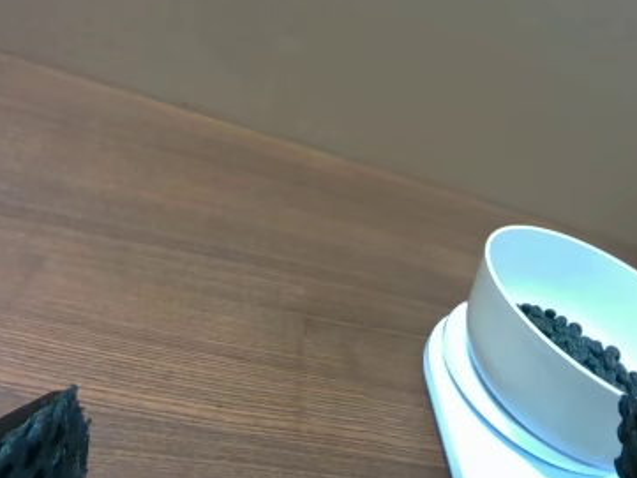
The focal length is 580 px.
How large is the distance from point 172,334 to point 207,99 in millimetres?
322

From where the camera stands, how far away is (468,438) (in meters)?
0.315

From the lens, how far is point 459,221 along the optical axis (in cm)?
59.7

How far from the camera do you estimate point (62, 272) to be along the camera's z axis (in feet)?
1.146

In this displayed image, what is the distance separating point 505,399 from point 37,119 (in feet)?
1.362

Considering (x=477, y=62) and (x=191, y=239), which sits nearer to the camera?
(x=191, y=239)

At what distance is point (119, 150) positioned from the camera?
48.3 centimetres

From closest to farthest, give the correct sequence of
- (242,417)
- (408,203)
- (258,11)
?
(242,417), (258,11), (408,203)

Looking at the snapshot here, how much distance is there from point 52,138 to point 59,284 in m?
0.173

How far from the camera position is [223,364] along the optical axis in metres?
0.332

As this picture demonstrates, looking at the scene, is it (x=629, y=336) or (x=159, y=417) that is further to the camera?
(x=629, y=336)

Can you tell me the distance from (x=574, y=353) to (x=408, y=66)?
345mm

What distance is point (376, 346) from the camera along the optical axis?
1.275 feet

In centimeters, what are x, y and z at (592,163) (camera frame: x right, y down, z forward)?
(32.1, -8.9, 64.4)

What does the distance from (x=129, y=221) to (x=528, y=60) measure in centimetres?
42.3

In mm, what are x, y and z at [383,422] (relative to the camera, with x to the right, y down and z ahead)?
(38, 107, 334)

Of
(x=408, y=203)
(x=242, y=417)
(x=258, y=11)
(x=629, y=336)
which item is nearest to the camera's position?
(x=242, y=417)

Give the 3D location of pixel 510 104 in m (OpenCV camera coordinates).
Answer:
(0.208, -0.145, 0.602)

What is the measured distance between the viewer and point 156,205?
0.438 metres

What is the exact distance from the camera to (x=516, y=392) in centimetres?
28.7

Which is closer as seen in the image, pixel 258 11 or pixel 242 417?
pixel 242 417

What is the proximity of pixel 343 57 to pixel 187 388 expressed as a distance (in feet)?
1.249

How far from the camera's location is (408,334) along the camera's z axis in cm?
41.1
